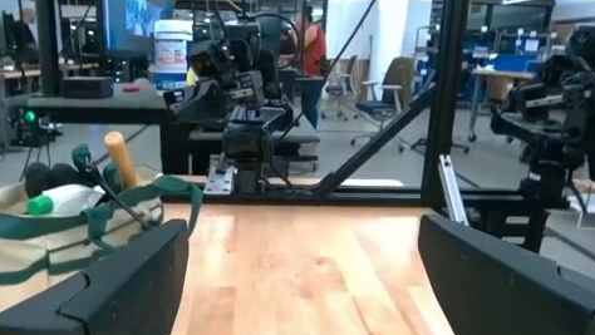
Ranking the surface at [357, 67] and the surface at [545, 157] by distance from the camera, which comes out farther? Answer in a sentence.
Of the surface at [357, 67] and the surface at [545, 157], the one sitting further away is the surface at [357, 67].
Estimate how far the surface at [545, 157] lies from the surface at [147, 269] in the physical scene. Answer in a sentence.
The distance separating the surface at [147, 269] and the surface at [545, 157] is roughly 35.5 inches.
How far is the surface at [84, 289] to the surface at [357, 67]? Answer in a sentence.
The surface at [357, 67] lies at a distance from the surface at [84, 289] of about 223.5 inches.
